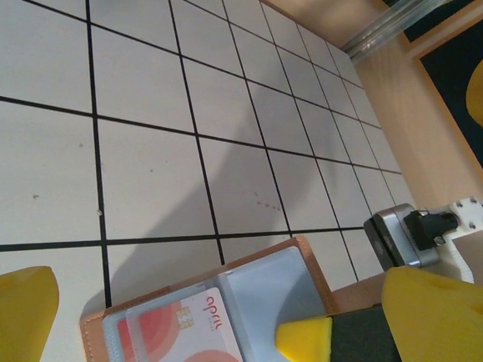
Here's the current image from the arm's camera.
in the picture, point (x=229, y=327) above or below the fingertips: below
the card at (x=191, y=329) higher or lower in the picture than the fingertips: lower
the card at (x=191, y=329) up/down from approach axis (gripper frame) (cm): down: 11.1
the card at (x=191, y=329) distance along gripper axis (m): 0.069
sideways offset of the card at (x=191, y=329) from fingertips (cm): left: 1.6
